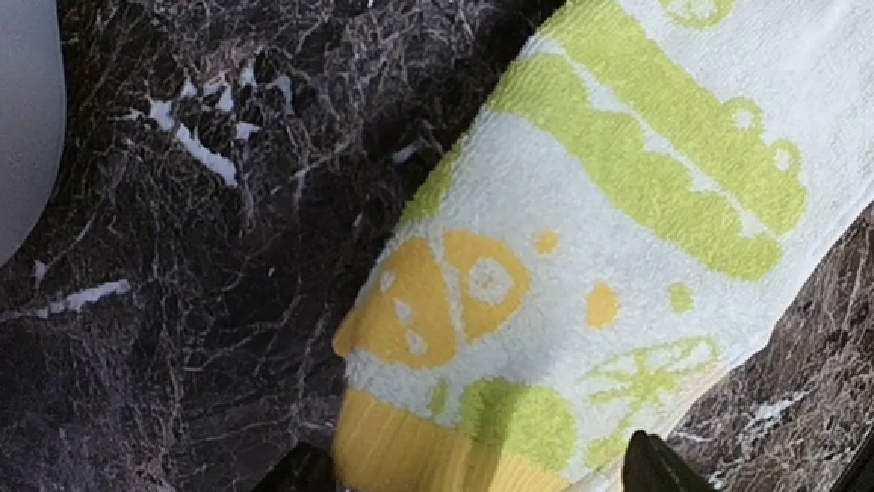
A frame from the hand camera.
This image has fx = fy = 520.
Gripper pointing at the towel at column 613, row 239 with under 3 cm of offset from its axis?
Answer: no
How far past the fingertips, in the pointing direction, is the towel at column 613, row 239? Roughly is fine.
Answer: 0.05 m
